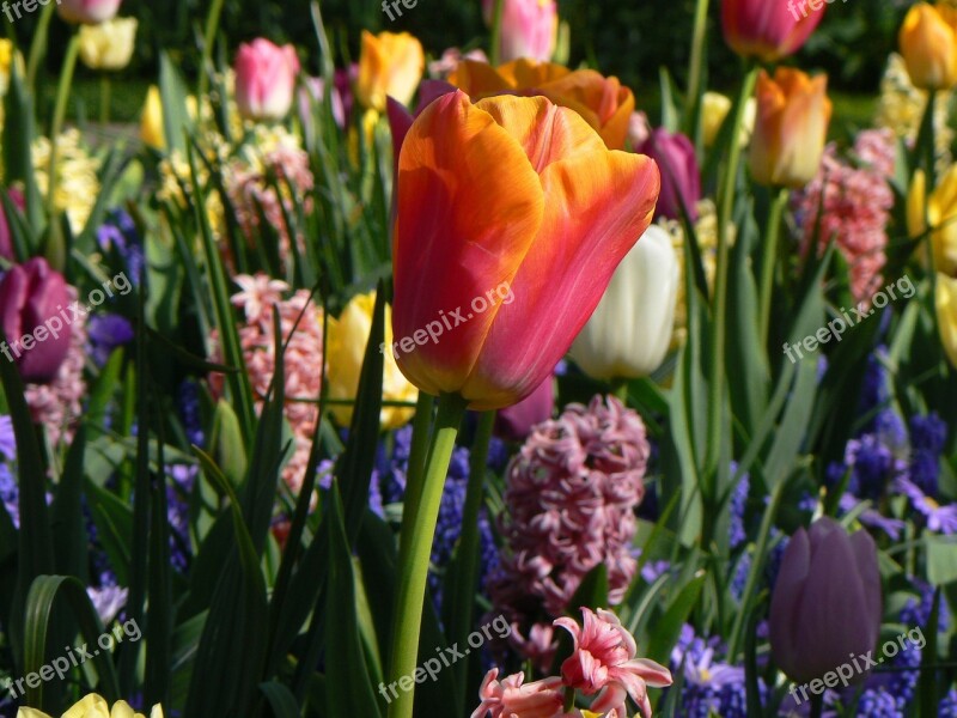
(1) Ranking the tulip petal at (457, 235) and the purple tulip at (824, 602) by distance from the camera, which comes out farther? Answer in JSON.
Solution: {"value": "purple tulip"}
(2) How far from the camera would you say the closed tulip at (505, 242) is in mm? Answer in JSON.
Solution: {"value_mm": 473}
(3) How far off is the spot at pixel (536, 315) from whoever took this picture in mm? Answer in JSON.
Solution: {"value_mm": 487}
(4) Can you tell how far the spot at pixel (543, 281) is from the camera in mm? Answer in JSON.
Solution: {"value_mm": 484}
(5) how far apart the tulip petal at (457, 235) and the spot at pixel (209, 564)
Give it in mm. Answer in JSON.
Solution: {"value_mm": 240}
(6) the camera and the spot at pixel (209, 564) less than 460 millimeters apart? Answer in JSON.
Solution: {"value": false}
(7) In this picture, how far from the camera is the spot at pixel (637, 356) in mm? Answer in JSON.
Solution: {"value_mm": 752}
